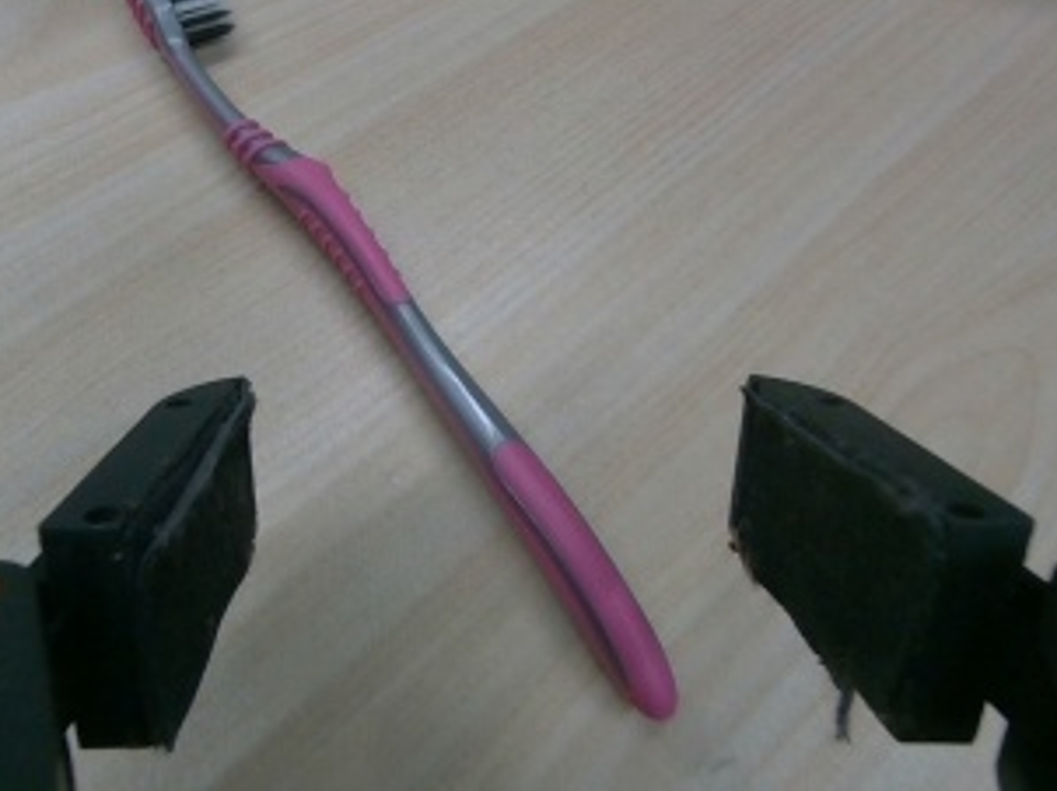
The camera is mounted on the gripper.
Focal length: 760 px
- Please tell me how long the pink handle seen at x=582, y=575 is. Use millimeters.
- About 50 mm.
